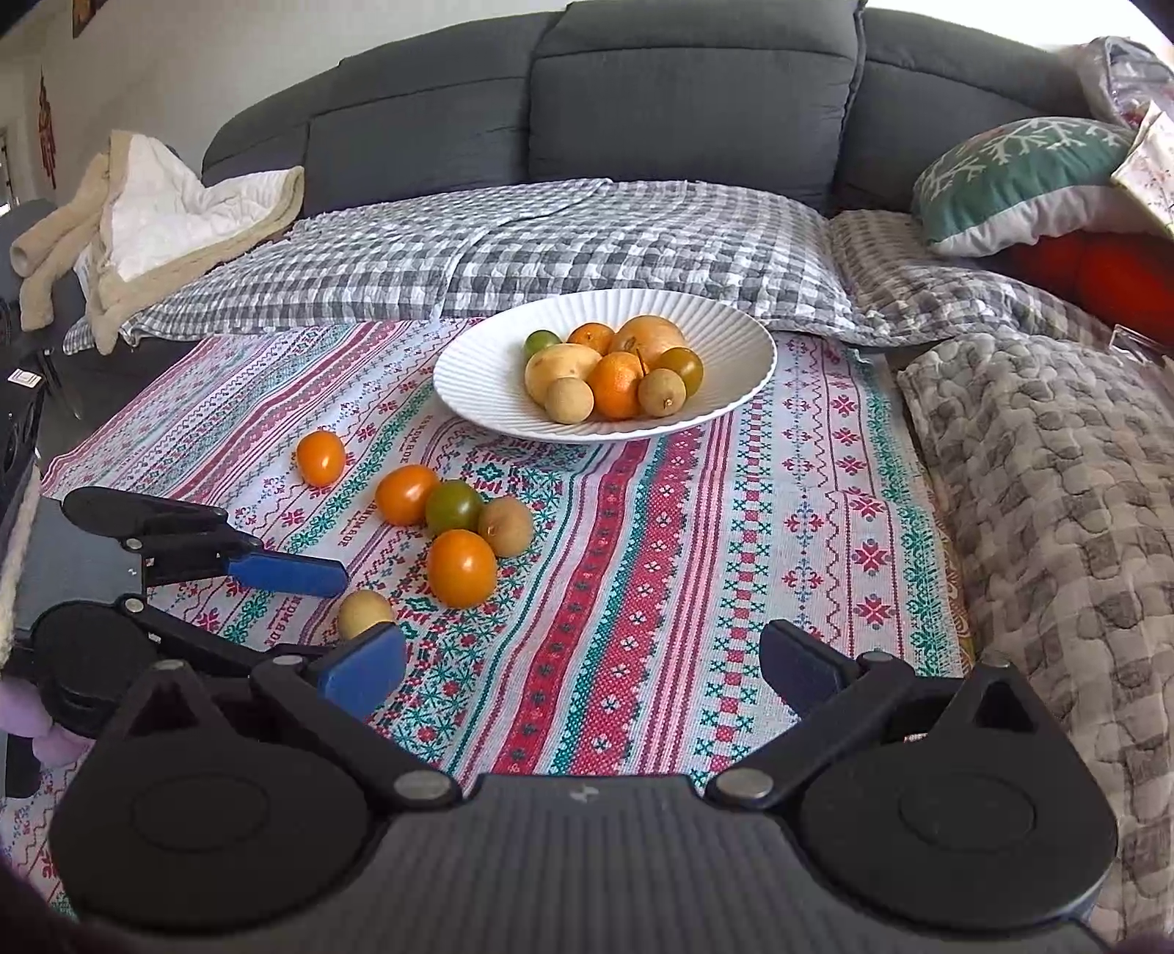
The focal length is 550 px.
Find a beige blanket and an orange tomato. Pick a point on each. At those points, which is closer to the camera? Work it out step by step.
Beige blanket: at (148, 230), depth ≈ 86.6 cm
Orange tomato: at (462, 564), depth ≈ 22.0 cm
Compare the depths: 22.0 < 86.6
Answer: orange tomato
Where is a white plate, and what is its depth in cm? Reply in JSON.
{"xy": [478, 376], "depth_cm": 34.3}
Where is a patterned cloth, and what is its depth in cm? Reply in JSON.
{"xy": [609, 654], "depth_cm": 20.3}
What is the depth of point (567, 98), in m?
0.789
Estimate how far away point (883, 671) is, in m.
0.079
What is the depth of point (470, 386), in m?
0.326
